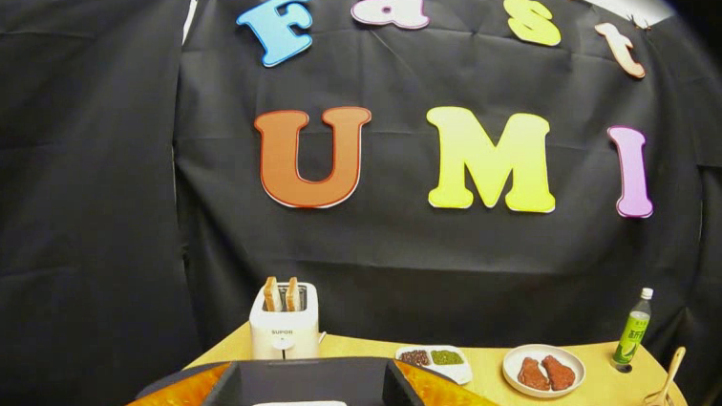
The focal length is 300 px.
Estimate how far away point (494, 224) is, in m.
0.65
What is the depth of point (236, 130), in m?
0.77
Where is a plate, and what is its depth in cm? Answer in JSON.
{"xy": [543, 371], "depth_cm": 45.6}
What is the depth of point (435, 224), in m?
0.69
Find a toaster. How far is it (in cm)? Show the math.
Location: (285, 321)
Endpoints: (249, 322), (318, 319)
Apparent size = √((318 − 249)² + (322 − 319)²) = 69 px
Physical size ≈ 11.6 cm
Distance = focal length × physical size / apparent size = 300 × 11.6 / 69 = 50.4 cm
